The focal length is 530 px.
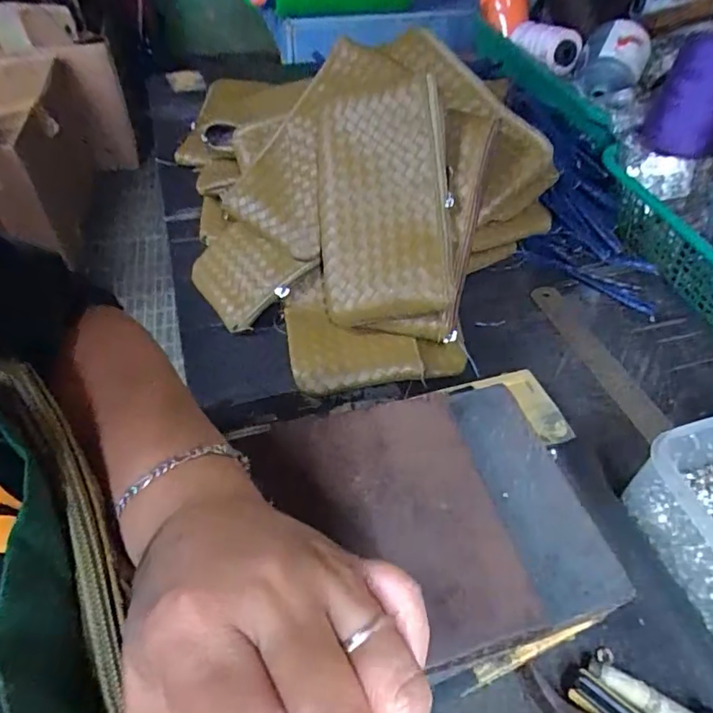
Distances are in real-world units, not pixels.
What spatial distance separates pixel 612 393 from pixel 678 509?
11.5cm

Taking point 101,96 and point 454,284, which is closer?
point 454,284

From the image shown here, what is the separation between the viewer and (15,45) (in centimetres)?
185.4

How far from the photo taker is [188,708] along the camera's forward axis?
0.374 feet

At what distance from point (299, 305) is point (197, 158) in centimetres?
29.3

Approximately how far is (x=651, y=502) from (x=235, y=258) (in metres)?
0.411

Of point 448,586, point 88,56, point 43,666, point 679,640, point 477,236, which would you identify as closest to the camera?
point 43,666

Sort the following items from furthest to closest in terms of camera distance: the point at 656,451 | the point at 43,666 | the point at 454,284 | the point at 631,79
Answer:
the point at 631,79 > the point at 454,284 > the point at 656,451 > the point at 43,666

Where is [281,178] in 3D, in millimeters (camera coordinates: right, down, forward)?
(-69, -165, 491)

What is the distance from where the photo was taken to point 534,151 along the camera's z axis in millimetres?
482

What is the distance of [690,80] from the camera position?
0.544m

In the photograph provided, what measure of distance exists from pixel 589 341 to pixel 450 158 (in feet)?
0.727

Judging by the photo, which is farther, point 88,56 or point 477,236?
point 88,56

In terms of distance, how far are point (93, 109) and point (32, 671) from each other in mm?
2313

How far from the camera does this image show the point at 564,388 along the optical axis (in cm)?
46.7

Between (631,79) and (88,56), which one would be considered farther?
(88,56)

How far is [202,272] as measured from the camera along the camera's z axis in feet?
1.717

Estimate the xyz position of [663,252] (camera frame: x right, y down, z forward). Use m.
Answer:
(0.328, -0.111, 0.563)

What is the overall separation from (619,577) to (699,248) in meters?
0.389

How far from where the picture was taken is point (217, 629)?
123 millimetres

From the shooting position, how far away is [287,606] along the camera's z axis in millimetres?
129

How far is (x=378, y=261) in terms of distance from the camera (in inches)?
17.25

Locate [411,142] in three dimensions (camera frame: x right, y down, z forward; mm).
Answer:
(46, -178, 438)
